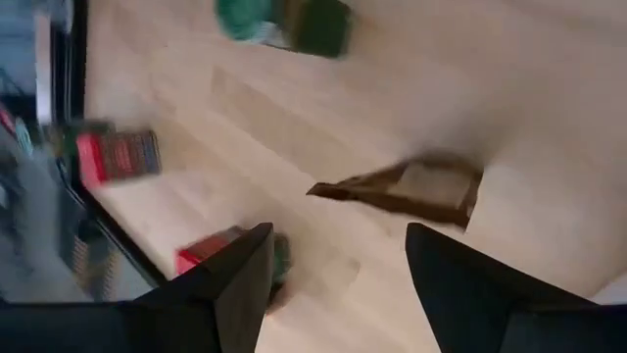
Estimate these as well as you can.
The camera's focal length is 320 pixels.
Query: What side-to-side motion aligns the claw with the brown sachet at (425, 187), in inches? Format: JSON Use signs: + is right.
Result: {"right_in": 2}
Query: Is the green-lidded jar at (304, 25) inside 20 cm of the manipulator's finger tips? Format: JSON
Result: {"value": true}
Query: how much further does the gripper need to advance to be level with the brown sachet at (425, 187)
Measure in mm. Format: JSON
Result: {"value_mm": 72}
